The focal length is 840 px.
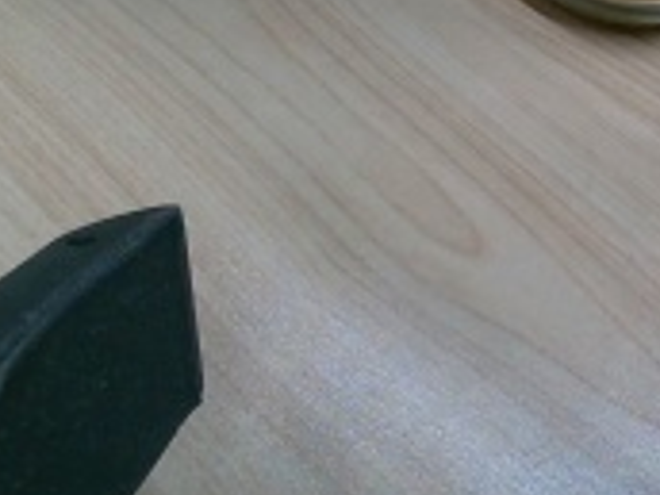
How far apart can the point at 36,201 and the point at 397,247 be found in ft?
0.25

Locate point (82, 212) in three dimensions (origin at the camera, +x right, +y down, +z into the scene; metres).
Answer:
(-0.051, -0.008, 0.195)

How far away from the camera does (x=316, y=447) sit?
16.7 cm

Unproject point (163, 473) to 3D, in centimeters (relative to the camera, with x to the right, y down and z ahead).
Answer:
(-2.8, 4.0, 16.4)

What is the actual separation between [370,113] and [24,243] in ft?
0.27

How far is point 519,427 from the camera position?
17.0 cm

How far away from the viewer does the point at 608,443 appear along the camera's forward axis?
0.17 m

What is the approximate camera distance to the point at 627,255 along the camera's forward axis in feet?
0.64

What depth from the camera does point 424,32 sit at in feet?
0.77

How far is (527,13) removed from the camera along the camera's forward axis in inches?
9.50

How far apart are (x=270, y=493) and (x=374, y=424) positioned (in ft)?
0.07

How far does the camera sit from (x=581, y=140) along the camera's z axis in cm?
21.5

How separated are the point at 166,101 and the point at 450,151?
7.0 centimetres

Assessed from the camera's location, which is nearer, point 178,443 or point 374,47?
point 178,443

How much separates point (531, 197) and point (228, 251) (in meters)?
0.07

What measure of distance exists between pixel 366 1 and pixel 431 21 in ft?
0.06

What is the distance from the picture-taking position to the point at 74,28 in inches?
8.90

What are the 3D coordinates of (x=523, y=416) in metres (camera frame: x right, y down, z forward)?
(0.040, 0.035, 0.172)

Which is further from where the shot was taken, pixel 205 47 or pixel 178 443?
pixel 205 47

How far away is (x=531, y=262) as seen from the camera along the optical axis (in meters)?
0.19
